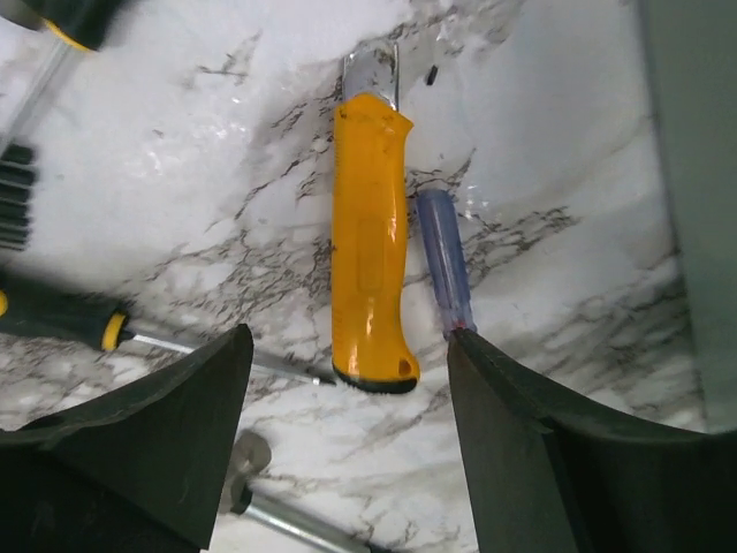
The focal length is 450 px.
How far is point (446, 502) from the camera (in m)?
0.272
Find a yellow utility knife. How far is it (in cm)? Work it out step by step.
Pixel: (372, 357)
Endpoints: (366, 43), (376, 392)
Span in pixels = √((376 - 366)² + (392 - 43)²) = 349 px
Real span ≈ 13.9 cm
Depth = focal length × real span / span in pixels = 450 × 13.9 / 349 = 17.9 cm
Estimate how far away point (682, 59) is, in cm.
15.0
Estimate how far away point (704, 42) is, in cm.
13.6
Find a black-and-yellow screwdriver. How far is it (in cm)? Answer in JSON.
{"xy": [35, 310], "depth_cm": 17.9}
